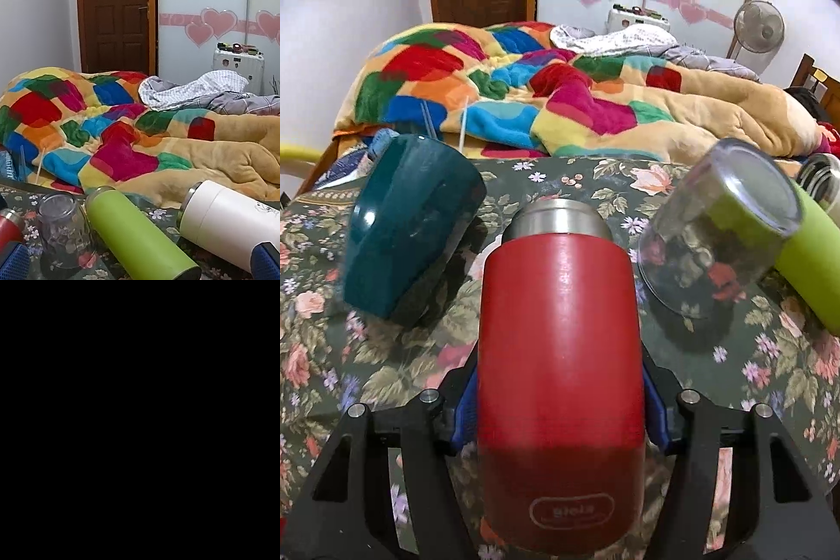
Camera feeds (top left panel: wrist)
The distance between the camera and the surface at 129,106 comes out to 945 millimeters.
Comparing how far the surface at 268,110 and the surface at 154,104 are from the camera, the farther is the surface at 154,104.
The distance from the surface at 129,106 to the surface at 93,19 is 2177 millimeters.
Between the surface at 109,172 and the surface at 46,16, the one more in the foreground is the surface at 109,172.
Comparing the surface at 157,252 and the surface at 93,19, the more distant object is the surface at 93,19.
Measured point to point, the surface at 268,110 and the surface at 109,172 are 501 millimeters apart.
